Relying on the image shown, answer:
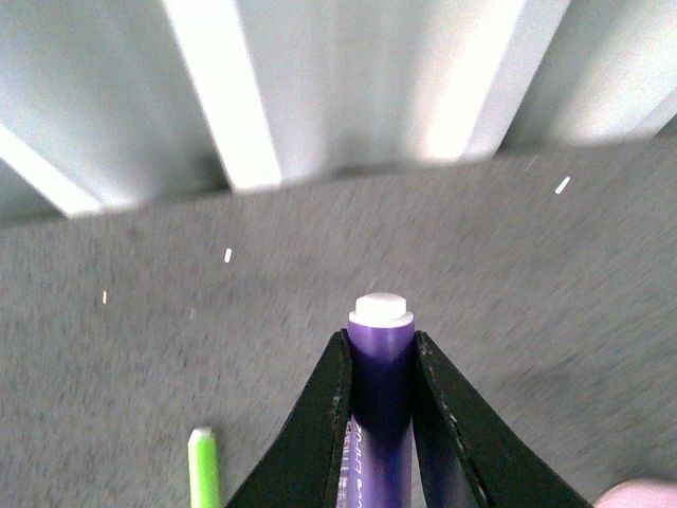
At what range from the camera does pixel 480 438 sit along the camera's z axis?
66 mm

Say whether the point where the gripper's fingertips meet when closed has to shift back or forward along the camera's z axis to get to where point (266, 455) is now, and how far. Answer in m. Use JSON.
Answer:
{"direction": "back", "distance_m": 0.038}

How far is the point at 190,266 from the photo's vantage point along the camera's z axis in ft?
1.00

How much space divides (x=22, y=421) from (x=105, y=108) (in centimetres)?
20.9

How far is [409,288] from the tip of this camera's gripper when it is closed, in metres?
0.20

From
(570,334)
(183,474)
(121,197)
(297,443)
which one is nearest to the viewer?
(297,443)

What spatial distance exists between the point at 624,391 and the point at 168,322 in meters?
0.30

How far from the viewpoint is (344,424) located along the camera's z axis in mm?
70

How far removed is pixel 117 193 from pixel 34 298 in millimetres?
98

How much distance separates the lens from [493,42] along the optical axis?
10.12 inches

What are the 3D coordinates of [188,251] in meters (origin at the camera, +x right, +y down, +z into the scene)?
(-0.110, -0.007, 0.311)

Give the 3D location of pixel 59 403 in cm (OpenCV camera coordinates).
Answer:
(-17.8, 9.2, 26.7)

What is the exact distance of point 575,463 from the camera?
0.799ft

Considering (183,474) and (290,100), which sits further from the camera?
(290,100)

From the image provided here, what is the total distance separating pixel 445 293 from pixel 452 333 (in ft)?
0.09

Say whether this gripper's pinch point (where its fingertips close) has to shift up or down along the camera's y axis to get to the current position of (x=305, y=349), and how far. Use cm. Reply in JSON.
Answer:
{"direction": "down", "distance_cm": 3.7}

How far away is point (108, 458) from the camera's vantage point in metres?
0.25

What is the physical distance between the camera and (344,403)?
0.244ft

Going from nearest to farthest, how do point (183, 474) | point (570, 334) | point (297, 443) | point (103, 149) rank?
point (297, 443) → point (183, 474) → point (570, 334) → point (103, 149)

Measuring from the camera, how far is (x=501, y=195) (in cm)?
32.3

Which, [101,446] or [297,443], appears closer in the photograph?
[297,443]

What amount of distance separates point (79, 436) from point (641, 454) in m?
0.34

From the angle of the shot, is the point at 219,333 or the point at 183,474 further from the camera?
the point at 219,333

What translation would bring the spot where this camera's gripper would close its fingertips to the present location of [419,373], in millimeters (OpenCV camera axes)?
(8, 2, -16)

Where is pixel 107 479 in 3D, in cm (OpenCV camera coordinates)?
(-13.7, 13.0, 24.7)

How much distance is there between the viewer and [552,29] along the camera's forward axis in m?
0.27

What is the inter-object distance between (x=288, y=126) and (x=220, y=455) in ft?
0.73
